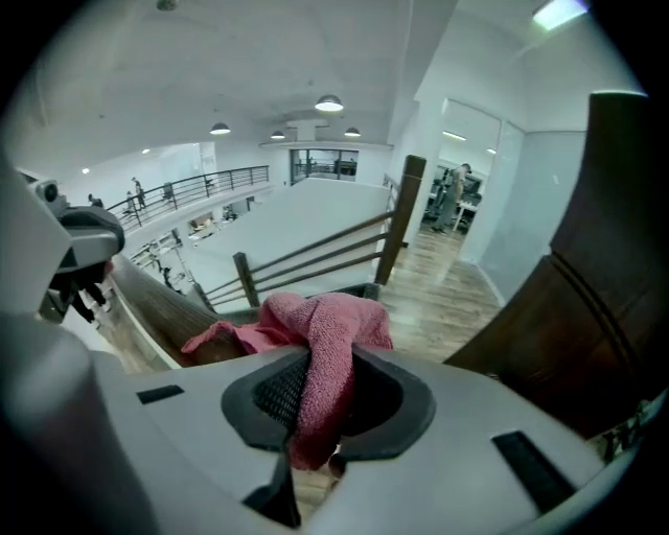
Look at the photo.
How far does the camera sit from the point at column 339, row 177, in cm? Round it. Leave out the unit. 813
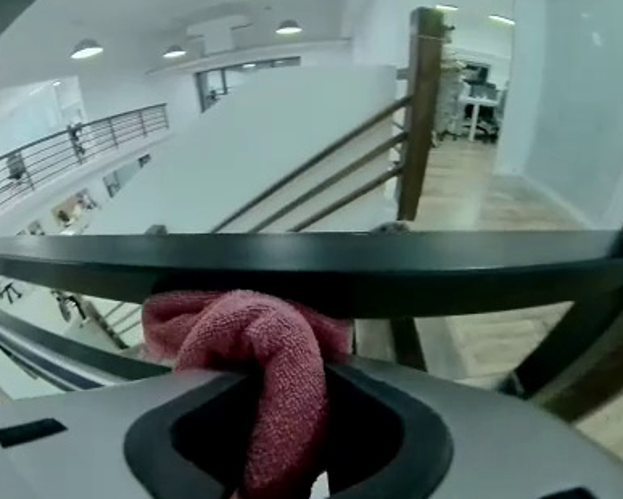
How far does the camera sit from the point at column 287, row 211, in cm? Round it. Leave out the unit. 189
